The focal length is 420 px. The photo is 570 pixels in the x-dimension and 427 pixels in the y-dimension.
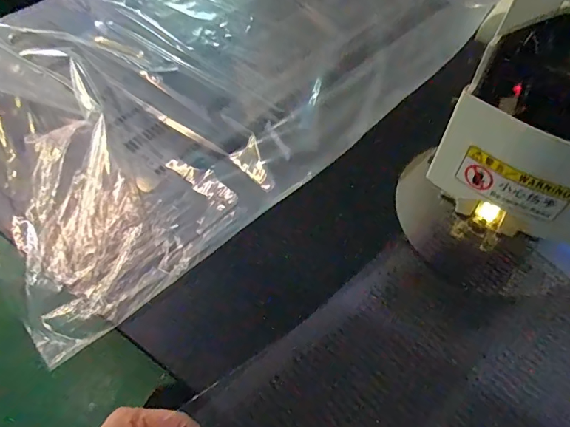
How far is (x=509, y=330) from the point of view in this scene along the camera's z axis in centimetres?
33.1

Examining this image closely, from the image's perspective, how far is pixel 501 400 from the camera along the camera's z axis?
0.301 meters

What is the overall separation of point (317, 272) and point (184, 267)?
0.375 feet

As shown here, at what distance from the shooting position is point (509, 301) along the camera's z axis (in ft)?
1.128

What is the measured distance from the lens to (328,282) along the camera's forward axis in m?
0.353

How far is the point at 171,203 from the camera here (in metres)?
0.404

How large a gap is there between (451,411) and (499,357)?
59 mm

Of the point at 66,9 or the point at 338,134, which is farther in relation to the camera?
the point at 66,9

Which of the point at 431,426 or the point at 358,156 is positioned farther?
the point at 358,156

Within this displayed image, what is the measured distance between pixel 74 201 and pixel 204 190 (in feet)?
0.404

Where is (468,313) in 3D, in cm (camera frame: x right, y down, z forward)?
(15.0, 8.2, 33.9)

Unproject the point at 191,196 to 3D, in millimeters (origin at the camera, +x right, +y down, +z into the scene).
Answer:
(-92, -17, 410)

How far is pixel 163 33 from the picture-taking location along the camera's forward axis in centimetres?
53.9

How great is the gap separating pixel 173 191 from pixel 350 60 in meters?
0.288

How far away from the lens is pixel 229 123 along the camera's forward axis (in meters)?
0.459

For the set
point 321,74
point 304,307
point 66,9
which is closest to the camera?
point 304,307

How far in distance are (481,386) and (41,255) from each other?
14.77 inches

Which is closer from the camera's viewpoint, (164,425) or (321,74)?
(164,425)

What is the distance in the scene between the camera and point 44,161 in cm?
43.3

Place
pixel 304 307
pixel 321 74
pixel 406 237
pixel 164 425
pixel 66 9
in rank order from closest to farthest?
pixel 164 425
pixel 304 307
pixel 406 237
pixel 321 74
pixel 66 9

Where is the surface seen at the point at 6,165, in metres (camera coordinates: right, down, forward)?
(-0.283, -0.049, 0.428)

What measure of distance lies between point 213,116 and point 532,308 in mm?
362

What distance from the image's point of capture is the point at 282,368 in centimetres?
31.3
